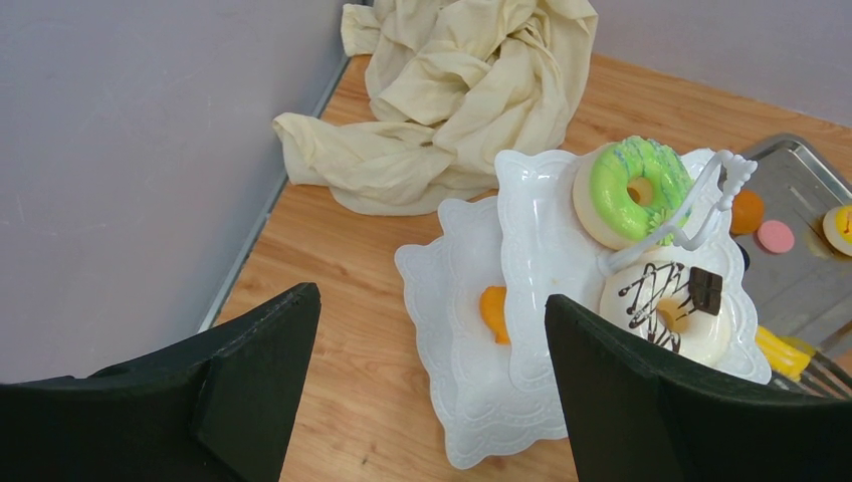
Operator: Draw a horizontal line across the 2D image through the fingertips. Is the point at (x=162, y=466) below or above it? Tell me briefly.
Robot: In the 2D image, the point at (x=162, y=466) is below the fingertips.
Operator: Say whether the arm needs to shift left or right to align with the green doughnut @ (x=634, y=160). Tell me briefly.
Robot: It's right for the green doughnut @ (x=634, y=160).
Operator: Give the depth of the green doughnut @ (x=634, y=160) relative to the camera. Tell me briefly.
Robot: Maybe 0.245 meters.
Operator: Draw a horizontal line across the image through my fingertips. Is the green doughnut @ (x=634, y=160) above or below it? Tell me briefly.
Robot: The green doughnut @ (x=634, y=160) appears above the fingertips in the image.
